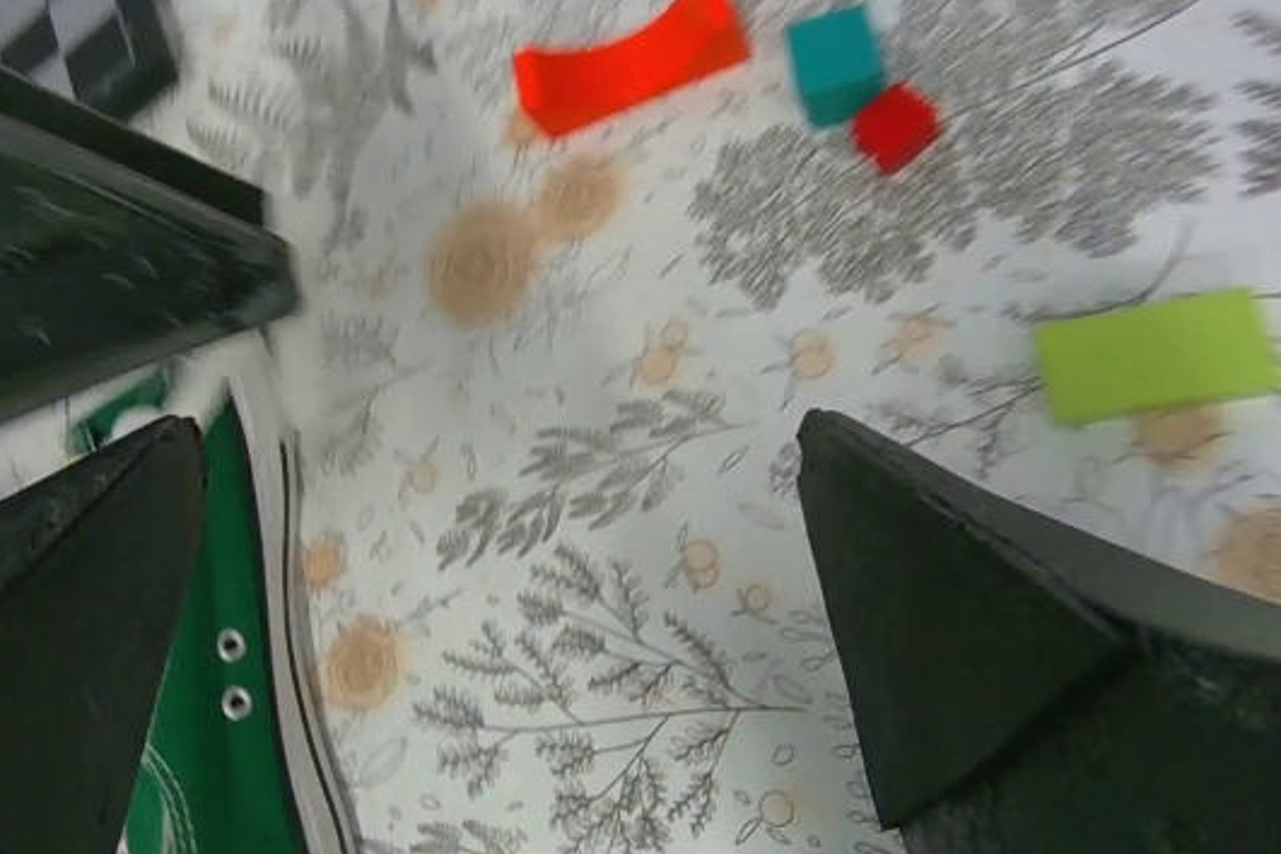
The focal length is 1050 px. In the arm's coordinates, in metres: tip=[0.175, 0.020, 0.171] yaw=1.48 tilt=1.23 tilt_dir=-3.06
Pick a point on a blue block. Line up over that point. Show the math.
Blue block: at (838, 68)
Spot straight below the gripper: (777, 545)
Gap right in the picture ≈ 0.035 m
Gap up in the picture ≈ 0.133 m
Picture right, in the arm's axes = (cos(yaw), sin(yaw)) = (cos(1.48), sin(1.48)) = (0.091, 0.996)
Picture up, in the arm's axes = (-sin(yaw), cos(yaw)) = (-0.996, 0.091)
Move = gap right * picture right + gap up * picture up = 0.035 * (0.091, 0.996) + 0.133 * (-0.996, 0.091) = (-0.129, 0.047) m
Target = tip + move = (0.175, 0.020) + (-0.129, 0.047) = (0.046, 0.067) m
Distance to move = sqrt((-0.129)^2 + 0.047^2) = 0.137 m
Lined up before the move (within 0.02 m)? 0.137 >= 0.02, so no
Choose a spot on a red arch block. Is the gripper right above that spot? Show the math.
Red arch block: at (575, 83)
Spot straight below the gripper: (777, 545)
Gap right in the picture ≈ -0.051 m
Gap up in the picture ≈ 0.156 m
Picture right, in the arm's axes = (cos(yaw), sin(yaw)) = (cos(1.48), sin(1.48)) = (0.091, 0.996)
Picture up, in the arm's axes = (-sin(yaw), cos(yaw)) = (-0.996, 0.091)
Move = gap right * picture right + gap up * picture up = -0.051 * (0.091, 0.996) + 0.156 * (-0.996, 0.091) = (-0.160, -0.037) m
Target = tip + move = (0.175, 0.020) + (-0.160, -0.037) = (0.015, -0.017) m
Distance to move = sqrt((-0.160)^2 + (-0.037)^2) = 0.164 m
Lined up (within 0.02 m)? 0.164 >= 0.02, so no
